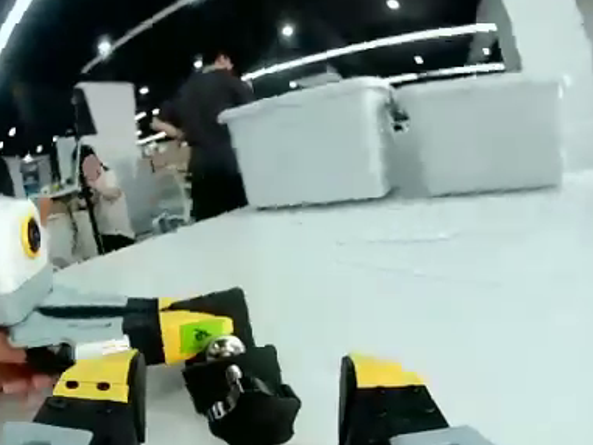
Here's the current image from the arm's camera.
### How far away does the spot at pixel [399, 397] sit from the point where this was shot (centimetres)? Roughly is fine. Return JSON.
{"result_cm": 8}

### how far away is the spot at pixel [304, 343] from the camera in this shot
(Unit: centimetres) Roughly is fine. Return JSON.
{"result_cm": 22}

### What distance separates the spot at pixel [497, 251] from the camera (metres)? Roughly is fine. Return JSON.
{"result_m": 0.31}

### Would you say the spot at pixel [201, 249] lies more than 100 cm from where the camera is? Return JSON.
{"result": false}

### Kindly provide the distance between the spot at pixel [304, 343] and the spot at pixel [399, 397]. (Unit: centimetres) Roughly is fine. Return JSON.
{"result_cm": 15}

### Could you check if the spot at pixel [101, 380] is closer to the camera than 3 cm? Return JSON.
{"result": false}

